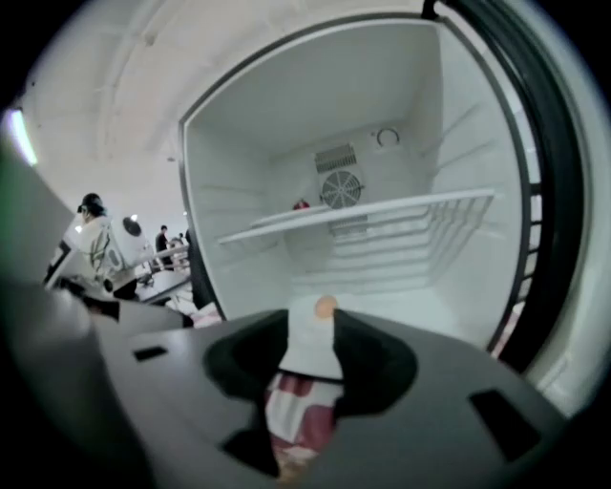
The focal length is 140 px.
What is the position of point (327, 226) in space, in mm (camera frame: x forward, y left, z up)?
(326, -45, 33)

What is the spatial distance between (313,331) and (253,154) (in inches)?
15.23

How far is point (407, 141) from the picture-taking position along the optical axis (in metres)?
0.221

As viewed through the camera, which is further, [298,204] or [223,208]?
[298,204]

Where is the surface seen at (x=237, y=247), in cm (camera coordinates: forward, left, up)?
(23.3, 12.2, -1.1)

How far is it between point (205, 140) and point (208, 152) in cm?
2.1

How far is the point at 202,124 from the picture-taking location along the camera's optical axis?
156mm

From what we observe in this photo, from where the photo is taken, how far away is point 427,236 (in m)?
0.253

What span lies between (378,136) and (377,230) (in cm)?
20.1

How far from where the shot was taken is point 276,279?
12.66 inches

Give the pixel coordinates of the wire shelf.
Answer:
[382,206]

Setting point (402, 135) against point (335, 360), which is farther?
point (402, 135)

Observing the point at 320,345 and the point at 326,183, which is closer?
the point at 320,345

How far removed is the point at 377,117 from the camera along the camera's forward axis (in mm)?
213

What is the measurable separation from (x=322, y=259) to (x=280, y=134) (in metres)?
0.289

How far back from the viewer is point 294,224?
0.494 feet

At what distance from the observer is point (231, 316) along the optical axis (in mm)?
202

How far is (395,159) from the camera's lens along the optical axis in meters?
0.242
